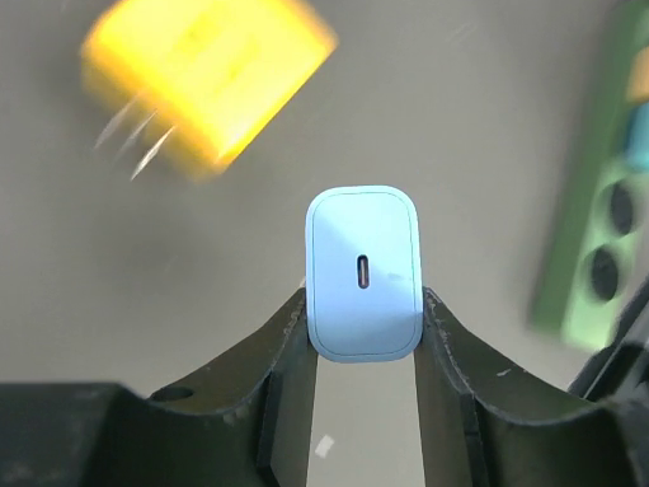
How far is point <177, 314> from point <116, 40> (cm)? A rough figure will do. Number only.
12

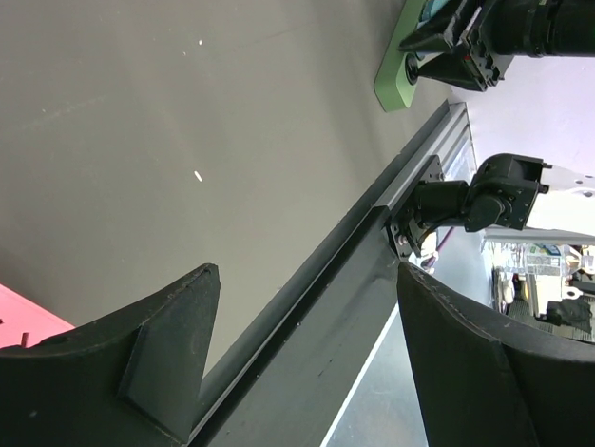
How far is point <588, 111> from point <71, 140> (cm)? A rough figure will do. Number only.
75

